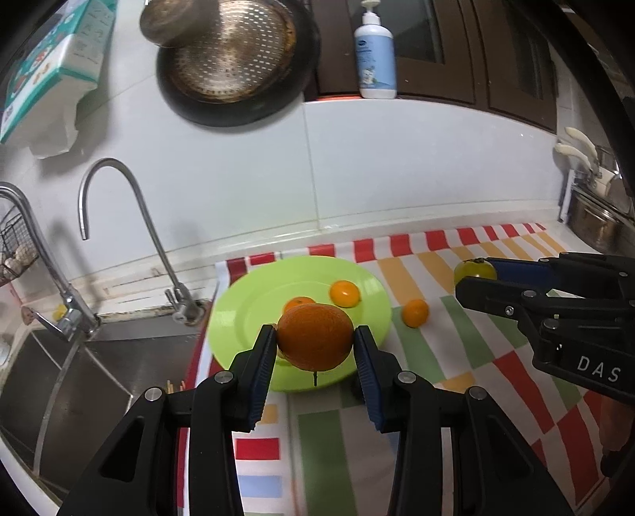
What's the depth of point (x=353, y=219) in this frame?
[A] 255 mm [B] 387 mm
B
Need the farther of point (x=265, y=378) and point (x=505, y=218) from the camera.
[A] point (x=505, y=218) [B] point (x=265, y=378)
A
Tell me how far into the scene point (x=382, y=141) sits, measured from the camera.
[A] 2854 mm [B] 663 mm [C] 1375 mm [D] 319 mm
D
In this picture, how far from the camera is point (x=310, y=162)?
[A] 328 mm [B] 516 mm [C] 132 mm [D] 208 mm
A
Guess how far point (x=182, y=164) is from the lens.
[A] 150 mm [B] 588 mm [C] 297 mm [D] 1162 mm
C
